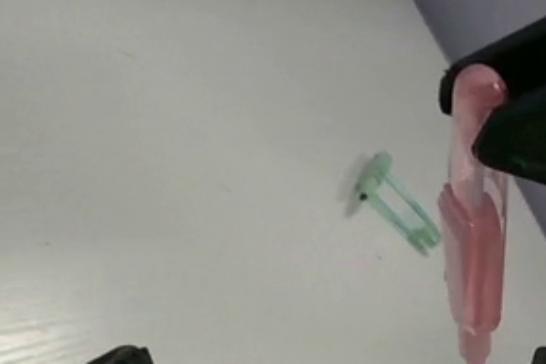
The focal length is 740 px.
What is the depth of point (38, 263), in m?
0.36
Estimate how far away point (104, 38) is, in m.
0.46
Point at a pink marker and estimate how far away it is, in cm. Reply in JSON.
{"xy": [473, 197], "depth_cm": 18.9}
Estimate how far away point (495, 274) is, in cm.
20.4
